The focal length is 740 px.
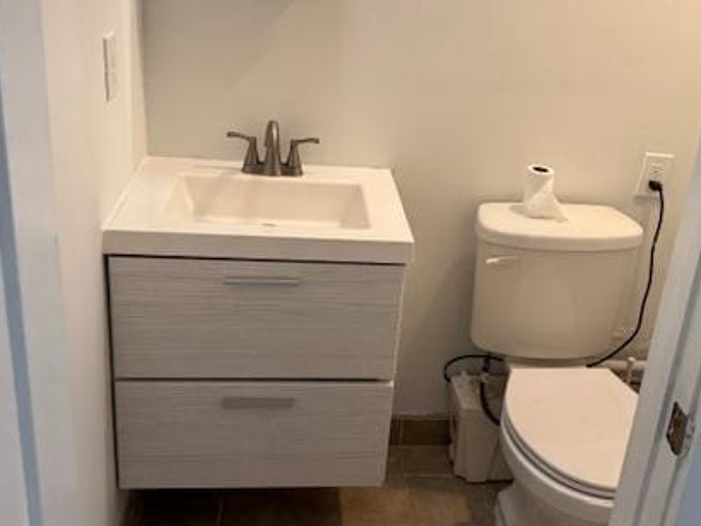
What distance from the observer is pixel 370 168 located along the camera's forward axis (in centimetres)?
188

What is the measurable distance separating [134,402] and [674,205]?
1.47m

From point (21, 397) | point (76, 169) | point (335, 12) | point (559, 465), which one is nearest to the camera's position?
point (21, 397)

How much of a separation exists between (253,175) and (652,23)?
106 centimetres

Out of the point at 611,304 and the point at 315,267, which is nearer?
the point at 315,267

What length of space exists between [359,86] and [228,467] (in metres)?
0.93

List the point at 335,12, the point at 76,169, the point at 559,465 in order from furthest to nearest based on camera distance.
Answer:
the point at 335,12 → the point at 559,465 → the point at 76,169

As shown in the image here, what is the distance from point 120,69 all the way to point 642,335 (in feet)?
5.07

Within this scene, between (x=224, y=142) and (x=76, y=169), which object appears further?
(x=224, y=142)

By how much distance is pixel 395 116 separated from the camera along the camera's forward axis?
1.83 metres

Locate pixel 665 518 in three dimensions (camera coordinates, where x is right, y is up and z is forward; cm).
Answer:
(31, -25, 72)

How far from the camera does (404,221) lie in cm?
156

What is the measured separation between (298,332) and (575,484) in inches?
24.5

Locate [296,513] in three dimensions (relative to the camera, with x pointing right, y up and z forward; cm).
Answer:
(-13, -63, 191)

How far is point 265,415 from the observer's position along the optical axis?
1592mm

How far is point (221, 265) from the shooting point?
4.74 feet

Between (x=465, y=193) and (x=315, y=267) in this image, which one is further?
(x=465, y=193)

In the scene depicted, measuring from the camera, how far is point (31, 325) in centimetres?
62

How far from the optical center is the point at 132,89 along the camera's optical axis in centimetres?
163

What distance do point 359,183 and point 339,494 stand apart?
32.6 inches

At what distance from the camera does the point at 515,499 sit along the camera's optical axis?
188cm

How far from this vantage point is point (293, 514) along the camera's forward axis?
1.90m

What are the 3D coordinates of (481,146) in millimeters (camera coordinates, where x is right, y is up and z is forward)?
(339, 303, 1874)
